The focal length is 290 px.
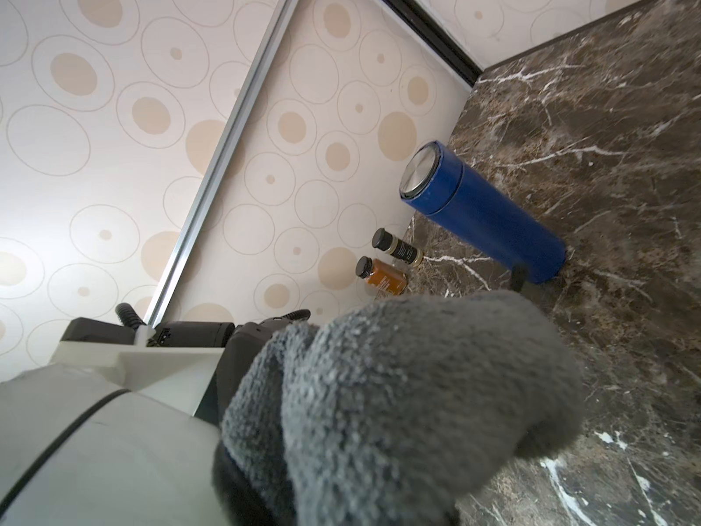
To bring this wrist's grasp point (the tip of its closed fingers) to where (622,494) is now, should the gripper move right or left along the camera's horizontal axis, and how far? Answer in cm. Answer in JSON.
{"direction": "right", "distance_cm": 22.7}

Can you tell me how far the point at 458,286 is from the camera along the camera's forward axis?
1.605 ft

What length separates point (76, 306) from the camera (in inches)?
23.61

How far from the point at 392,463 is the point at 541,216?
43.7cm

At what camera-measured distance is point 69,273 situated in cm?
58.4

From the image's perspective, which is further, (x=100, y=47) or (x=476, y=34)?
(x=476, y=34)

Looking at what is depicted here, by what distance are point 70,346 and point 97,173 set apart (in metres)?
0.532

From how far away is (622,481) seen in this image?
0.239 metres

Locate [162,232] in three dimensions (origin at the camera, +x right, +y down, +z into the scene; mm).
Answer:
(-370, -57, 610)

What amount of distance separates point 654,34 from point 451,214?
364 millimetres

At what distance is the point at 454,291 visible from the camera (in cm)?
49.3

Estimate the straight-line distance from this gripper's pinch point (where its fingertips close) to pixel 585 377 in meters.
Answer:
0.310

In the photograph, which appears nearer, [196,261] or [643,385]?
[643,385]

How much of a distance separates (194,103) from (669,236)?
72.5 cm

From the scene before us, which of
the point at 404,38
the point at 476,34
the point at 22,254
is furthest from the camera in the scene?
the point at 404,38

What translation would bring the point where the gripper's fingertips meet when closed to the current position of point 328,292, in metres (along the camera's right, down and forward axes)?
(-0.060, 0.018, 0.650)

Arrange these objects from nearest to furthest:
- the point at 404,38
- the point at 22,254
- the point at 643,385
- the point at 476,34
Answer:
the point at 643,385 → the point at 22,254 → the point at 476,34 → the point at 404,38

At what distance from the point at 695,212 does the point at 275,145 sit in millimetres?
641

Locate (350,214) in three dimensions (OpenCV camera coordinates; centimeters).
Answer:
(0.4, -11.1, 71.6)

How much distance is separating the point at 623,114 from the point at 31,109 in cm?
88.2

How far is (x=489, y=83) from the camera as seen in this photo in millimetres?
619

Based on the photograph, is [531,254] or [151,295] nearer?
[531,254]

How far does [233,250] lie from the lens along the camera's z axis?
65.7cm

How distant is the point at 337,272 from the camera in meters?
0.741

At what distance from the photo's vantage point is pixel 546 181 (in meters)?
0.408

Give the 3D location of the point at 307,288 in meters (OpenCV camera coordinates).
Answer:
(-0.102, 0.057, 0.728)

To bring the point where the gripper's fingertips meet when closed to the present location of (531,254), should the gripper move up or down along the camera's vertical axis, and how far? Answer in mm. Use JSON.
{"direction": "up", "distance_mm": 60}
